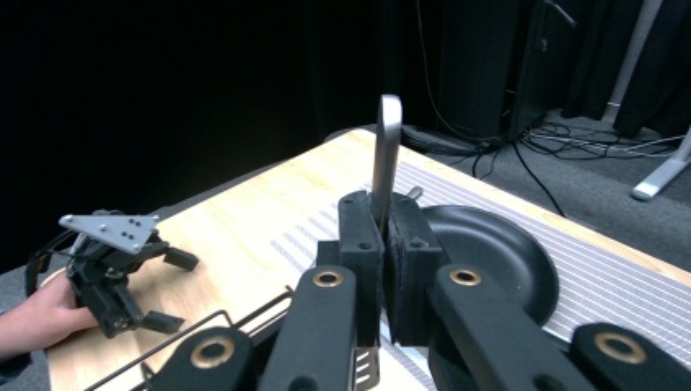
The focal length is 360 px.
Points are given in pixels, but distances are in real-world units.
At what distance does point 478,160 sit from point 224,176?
116.9 cm

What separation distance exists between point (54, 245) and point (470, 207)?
0.498 metres

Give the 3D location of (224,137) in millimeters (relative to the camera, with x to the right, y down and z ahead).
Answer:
(-426, -203, 1247)

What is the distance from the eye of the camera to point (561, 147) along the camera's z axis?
1.711 m

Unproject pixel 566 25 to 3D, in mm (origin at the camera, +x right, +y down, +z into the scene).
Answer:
(991, -762, 1573)

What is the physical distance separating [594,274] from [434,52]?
4.617ft

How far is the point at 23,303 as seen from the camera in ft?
1.238

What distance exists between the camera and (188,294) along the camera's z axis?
445 mm

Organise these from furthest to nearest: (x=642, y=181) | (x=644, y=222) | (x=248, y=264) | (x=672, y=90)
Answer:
(x=672, y=90), (x=642, y=181), (x=644, y=222), (x=248, y=264)

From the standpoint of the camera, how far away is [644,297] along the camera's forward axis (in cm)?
37.6

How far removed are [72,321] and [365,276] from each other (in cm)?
43.3

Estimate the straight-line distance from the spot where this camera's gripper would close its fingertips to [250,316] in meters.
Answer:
0.341

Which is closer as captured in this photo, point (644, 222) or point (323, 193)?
point (323, 193)

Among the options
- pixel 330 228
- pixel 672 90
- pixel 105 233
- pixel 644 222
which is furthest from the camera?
pixel 672 90

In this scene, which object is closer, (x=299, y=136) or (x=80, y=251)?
(x=80, y=251)

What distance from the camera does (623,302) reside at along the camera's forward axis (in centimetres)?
37.4

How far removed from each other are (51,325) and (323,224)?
0.329 meters

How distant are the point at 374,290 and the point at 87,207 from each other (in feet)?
4.037

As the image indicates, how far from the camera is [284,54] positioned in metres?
1.282

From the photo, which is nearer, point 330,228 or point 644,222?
point 330,228

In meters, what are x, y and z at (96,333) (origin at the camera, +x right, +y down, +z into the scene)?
(-0.289, 0.161, 0.410)

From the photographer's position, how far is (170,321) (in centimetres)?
38.3

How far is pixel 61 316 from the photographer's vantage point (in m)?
0.369

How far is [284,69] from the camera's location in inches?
51.44

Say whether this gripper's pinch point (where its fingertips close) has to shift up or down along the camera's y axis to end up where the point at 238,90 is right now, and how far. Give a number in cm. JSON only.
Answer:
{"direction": "up", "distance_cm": 36.7}

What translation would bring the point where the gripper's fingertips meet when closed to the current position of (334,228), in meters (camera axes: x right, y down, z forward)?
(-0.023, 0.042, 0.398)

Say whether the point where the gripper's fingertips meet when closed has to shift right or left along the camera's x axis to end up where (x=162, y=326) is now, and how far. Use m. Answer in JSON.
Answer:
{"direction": "left", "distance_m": 0.206}
